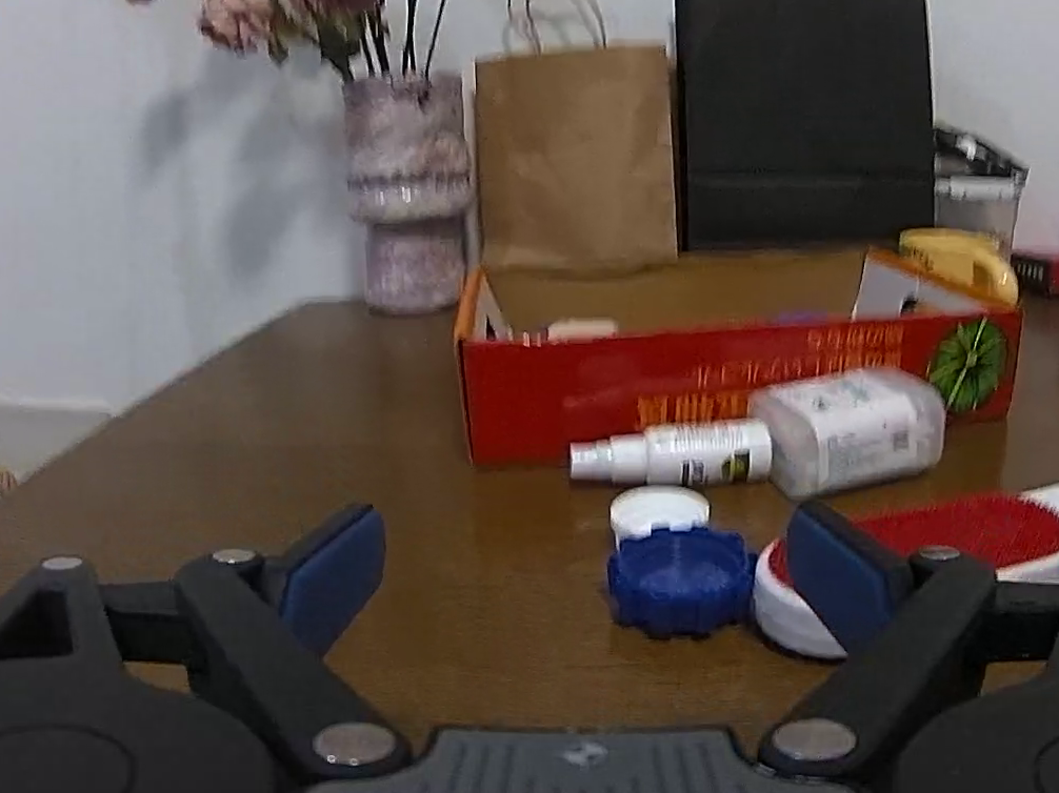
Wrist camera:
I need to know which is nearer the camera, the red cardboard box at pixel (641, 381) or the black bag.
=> The red cardboard box.
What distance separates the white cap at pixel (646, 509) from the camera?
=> 0.315 m.
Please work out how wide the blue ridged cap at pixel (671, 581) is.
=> 0.050 m.
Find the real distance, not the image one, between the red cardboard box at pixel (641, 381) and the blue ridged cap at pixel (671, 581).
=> 0.149 m.
